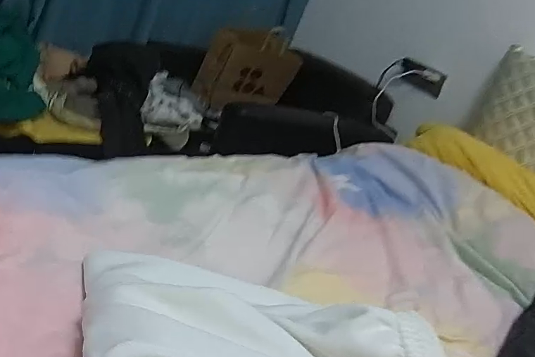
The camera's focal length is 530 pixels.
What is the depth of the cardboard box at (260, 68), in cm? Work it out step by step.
Real size: about 36.0 cm
Endpoints: (200, 67), (297, 70)
Size in pixels = sqrt((297 - 200)^2 + (70 - 67)^2) = 97 px
Depth = focal length * real size / size in pixels = 530 * 36.0 / 97 = 196.7 cm
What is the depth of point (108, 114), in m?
1.404
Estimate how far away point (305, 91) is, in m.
1.889
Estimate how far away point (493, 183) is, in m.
1.303
